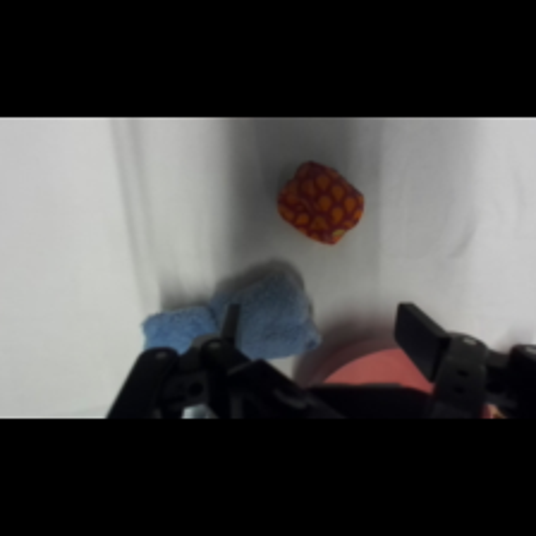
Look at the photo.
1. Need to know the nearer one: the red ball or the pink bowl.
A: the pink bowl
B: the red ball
B
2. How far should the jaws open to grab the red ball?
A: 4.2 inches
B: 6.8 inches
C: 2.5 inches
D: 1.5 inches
C
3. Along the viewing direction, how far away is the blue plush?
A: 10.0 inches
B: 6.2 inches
A
